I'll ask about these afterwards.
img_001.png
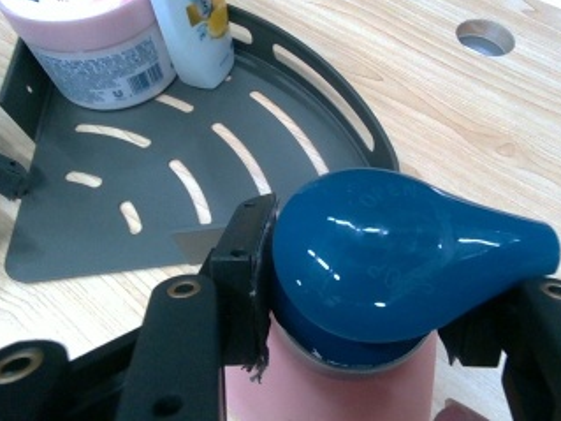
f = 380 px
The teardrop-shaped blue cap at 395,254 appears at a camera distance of 0.069 m.
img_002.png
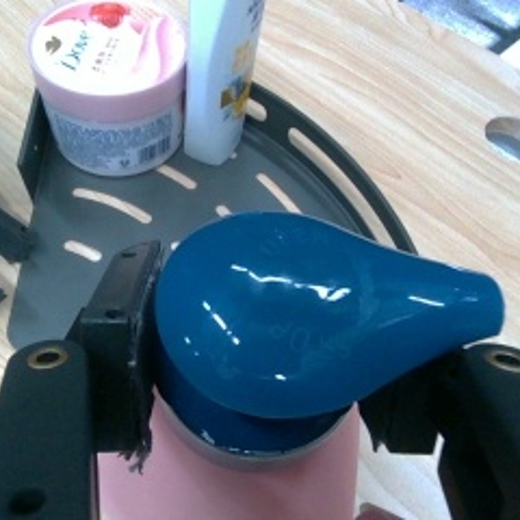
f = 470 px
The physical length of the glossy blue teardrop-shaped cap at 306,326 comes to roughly 0.052 m.
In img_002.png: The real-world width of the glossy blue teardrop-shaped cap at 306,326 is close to 0.029 m.
